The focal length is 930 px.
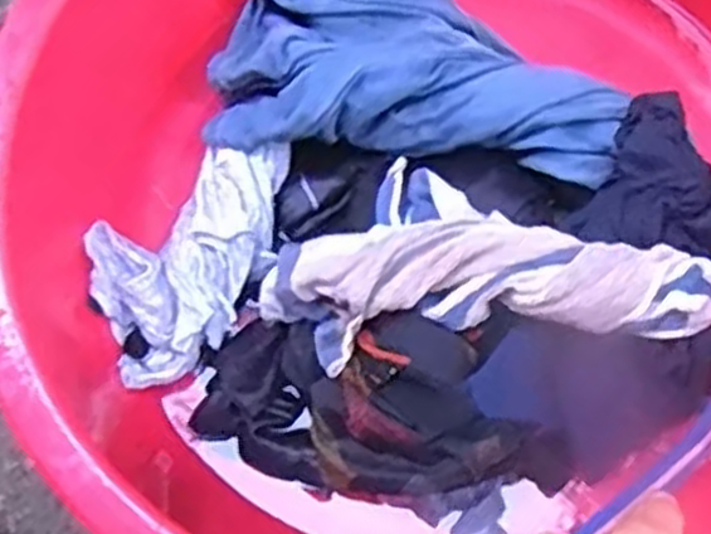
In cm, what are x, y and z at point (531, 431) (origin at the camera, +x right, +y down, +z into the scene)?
(12.3, 11.5, 63.8)

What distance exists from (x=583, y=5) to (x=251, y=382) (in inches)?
17.54

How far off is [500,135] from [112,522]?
398 millimetres

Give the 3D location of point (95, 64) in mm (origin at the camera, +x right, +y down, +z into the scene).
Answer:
(-201, -157, 755)

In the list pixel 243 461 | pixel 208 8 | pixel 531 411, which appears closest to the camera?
pixel 531 411

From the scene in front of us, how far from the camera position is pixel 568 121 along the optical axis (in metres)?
0.708

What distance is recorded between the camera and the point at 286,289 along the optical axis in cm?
70.1

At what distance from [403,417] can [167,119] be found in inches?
14.02

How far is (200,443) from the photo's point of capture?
727mm

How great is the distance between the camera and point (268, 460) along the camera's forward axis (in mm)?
717

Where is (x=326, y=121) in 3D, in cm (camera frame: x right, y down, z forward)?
(-2.1, -11.1, 72.2)

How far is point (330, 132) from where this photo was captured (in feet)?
2.404

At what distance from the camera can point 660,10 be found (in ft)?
2.660

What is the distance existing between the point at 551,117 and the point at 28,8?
0.391m

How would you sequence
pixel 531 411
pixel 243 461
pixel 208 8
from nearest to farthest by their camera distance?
1. pixel 531 411
2. pixel 243 461
3. pixel 208 8

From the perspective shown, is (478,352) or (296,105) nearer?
(478,352)

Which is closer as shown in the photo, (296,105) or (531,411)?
(531,411)

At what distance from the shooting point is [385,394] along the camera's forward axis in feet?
2.086

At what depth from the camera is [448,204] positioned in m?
0.678

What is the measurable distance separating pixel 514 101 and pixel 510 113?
1.0 cm

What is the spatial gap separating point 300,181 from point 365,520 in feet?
0.915

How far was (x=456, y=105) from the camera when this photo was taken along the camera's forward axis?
0.733m

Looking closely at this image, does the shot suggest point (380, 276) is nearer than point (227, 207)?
Yes
